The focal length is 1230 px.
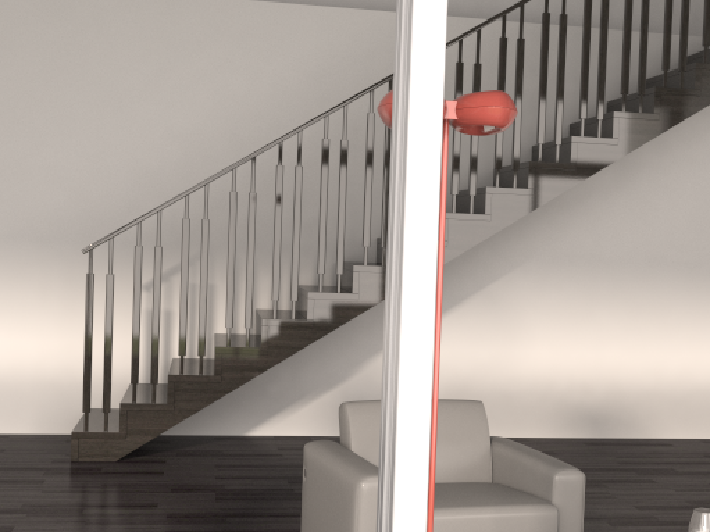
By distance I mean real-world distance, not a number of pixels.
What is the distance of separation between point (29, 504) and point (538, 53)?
4717 millimetres

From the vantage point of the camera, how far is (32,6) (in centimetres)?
842

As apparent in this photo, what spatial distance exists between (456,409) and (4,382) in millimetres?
4167

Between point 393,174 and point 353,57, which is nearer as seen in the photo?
point 393,174

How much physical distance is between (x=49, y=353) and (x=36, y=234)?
31.6 inches

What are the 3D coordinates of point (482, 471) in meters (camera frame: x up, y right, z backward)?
(-0.89, 0.55, -5.29)

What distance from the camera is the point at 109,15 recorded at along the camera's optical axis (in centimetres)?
847

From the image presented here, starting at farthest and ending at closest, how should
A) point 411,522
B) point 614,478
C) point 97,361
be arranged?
1. point 97,361
2. point 614,478
3. point 411,522

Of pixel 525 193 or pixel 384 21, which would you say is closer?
pixel 525 193

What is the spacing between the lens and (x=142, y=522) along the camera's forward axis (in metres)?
6.01

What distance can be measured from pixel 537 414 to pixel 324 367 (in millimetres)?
1593

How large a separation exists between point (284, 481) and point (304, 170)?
2.46 metres

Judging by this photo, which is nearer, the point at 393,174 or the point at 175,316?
the point at 393,174

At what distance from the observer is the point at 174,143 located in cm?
855

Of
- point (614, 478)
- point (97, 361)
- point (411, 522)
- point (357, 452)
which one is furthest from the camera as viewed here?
point (97, 361)

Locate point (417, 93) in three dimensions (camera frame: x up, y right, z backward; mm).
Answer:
(269, 98, -1927)

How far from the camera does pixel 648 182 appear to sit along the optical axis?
894cm

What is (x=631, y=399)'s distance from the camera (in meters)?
8.97

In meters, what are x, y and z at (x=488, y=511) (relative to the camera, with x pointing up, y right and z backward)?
(-0.93, 0.50, -4.60)

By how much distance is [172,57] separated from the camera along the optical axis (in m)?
8.53

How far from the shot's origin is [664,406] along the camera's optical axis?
9008mm

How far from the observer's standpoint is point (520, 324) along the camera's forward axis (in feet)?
29.1

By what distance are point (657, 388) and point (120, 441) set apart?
393 cm
